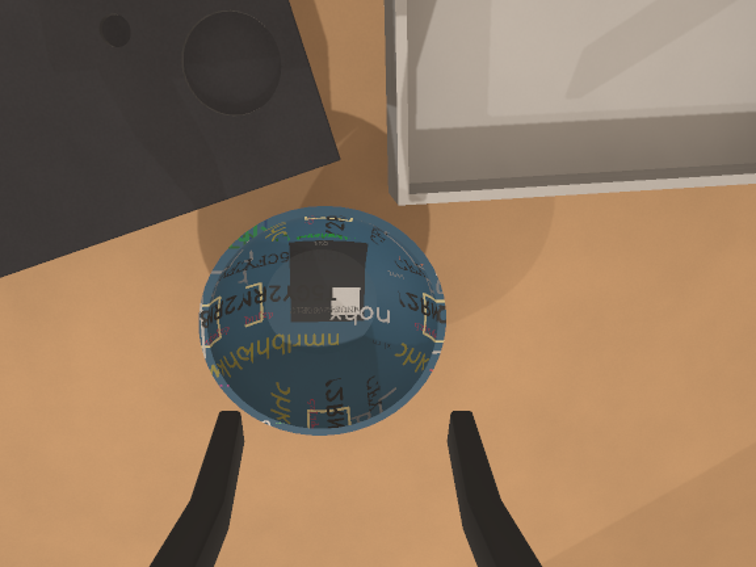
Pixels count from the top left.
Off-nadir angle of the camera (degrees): 20
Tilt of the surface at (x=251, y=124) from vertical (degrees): 90
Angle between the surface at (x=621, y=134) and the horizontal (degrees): 0
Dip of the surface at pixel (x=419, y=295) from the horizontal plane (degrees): 57
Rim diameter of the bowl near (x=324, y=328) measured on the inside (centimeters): 8
